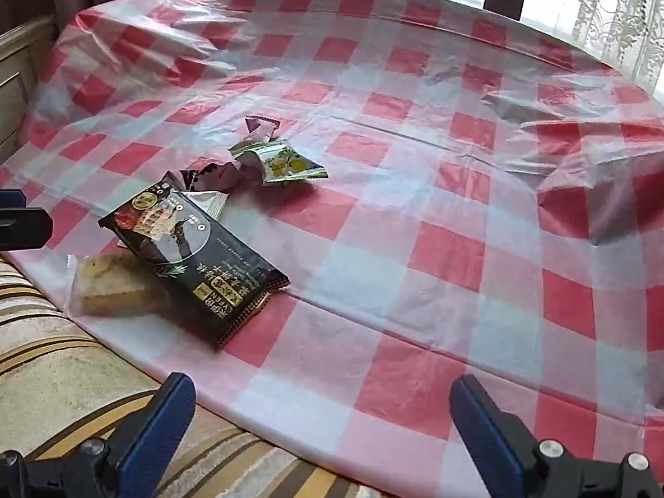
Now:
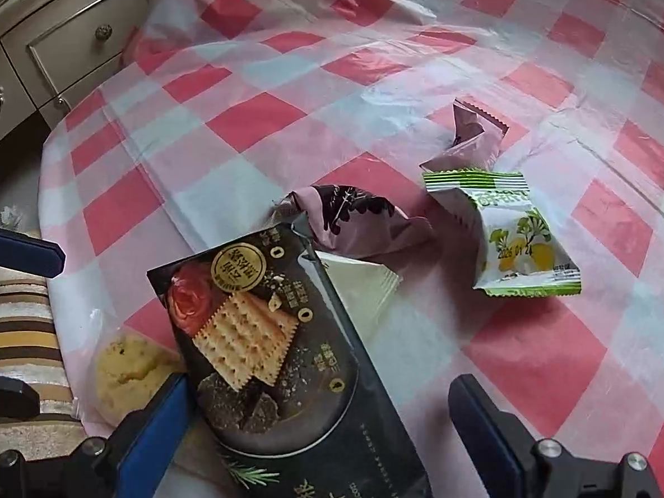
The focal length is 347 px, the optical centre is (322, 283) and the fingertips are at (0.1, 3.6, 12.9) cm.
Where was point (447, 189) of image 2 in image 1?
[242, 152]
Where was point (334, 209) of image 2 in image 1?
[189, 179]
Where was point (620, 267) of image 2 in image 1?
[362, 165]
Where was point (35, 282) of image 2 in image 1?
[12, 271]
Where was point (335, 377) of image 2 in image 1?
[199, 224]
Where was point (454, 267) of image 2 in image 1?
[257, 190]
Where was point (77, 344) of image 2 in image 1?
[57, 285]
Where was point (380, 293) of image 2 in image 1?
[218, 202]
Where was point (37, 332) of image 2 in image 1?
[26, 289]
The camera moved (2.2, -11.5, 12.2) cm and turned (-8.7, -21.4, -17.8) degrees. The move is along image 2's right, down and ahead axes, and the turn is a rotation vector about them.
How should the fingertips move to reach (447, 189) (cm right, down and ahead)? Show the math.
In image 1: (242, 152)
Lens distortion: too large to triangulate
Depth ≈ 14.4 cm
Right of the camera ≈ 5.6 cm
Down from the camera ≈ -4.2 cm
Offset = (right, down, depth) - fingertips = (5.6, -4.2, 14.4) - (0.1, 3.6, 12.9) = (5.5, -7.8, 1.5) cm
If I closed now, would that point be between the fingertips? no
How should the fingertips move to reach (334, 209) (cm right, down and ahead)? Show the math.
In image 1: (189, 179)
Lens distortion: too large to triangulate
Depth ≈ 15.5 cm
Right of the camera = (x - centre x) · depth / focal length = (334 - 322) · 15.5 / 347 = 0.5 cm
Down from the camera = (y - centre y) · depth / focal length = (209 - 283) · 15.5 / 347 = -3.3 cm
Offset = (right, down, depth) - fingertips = (0.5, -3.3, 15.5) - (0.1, 3.6, 12.9) = (0.4, -6.9, 2.6) cm
If I closed now, would that point be between the fingertips? no
